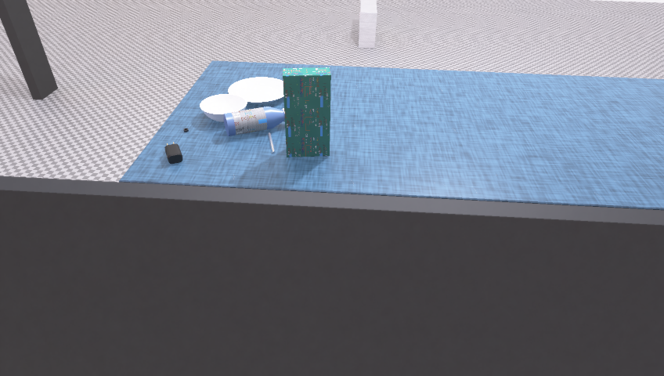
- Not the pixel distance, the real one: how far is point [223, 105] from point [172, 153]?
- 241 mm
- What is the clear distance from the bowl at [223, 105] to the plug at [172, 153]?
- 112 mm
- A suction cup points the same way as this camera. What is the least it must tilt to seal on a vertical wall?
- 36°
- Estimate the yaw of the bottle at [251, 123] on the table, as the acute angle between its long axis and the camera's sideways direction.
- 23°
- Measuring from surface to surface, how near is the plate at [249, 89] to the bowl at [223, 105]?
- 13 mm
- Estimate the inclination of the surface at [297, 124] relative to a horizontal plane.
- 90°
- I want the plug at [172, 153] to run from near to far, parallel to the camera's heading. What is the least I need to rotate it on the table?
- 26°
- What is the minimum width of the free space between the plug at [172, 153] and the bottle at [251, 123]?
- 106 mm
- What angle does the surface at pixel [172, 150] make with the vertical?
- 89°
